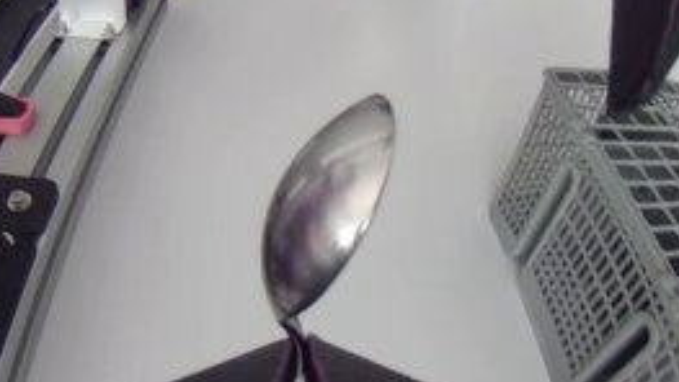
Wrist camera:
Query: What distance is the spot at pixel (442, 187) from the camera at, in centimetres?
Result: 42 centimetres
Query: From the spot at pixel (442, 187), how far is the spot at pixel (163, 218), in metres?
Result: 0.19 metres
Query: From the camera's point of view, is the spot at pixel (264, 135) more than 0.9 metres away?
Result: No
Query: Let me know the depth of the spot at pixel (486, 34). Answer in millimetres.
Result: 591 millimetres
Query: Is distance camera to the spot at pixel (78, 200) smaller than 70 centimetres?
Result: Yes
